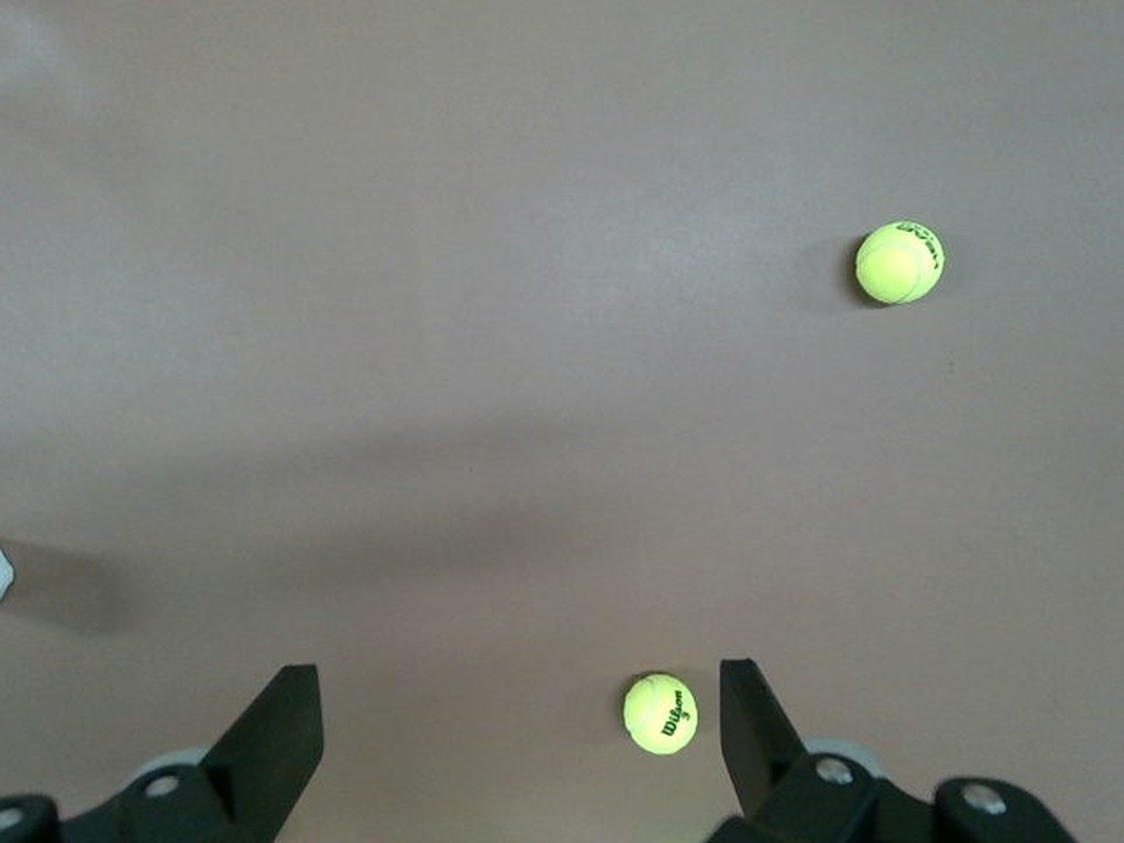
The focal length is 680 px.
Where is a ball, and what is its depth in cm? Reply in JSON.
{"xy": [900, 262], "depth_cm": 54.1}
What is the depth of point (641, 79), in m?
0.578
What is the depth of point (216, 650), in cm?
67.0
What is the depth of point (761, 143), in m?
0.584
